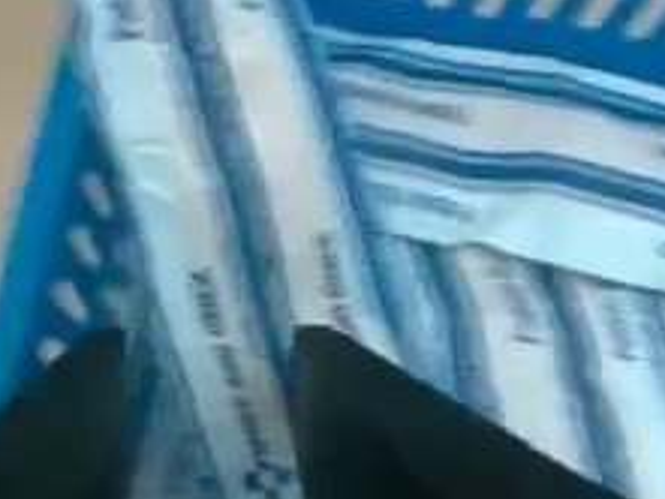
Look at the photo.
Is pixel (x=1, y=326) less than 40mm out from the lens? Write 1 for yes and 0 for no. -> 0
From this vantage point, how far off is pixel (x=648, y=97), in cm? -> It's roughly 15cm from the lens.
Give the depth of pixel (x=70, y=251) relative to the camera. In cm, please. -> Approximately 11cm.
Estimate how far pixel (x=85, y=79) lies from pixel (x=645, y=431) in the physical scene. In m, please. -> Approximately 0.09m.
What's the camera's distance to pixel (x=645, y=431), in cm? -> Pixel (x=645, y=431) sits about 14cm away.
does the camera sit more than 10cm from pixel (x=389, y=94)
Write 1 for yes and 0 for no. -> 1
